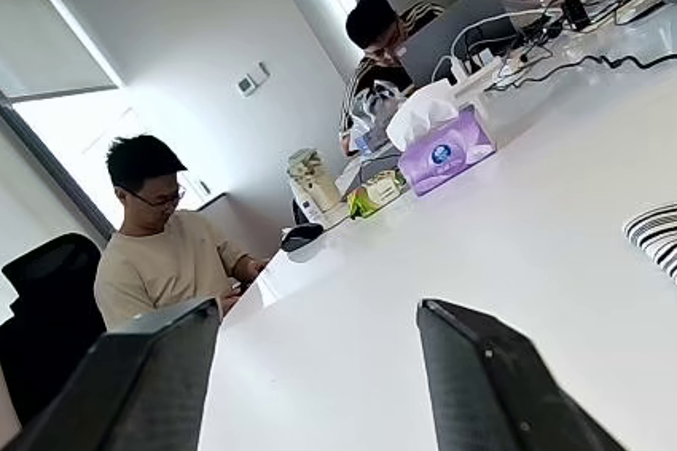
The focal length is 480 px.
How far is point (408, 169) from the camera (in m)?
0.709
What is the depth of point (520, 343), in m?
0.073
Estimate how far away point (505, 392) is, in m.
0.064
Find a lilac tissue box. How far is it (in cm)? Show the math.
Pixel: (454, 145)
Opposite edges: (404, 176), (482, 129)
Apparent span = √((482 - 404)² + (176 - 129)²) = 91 px
True span ≈ 12.2 cm
Distance = focal length · true span / apparent span = 480 · 12.2 / 91 = 64.4 cm
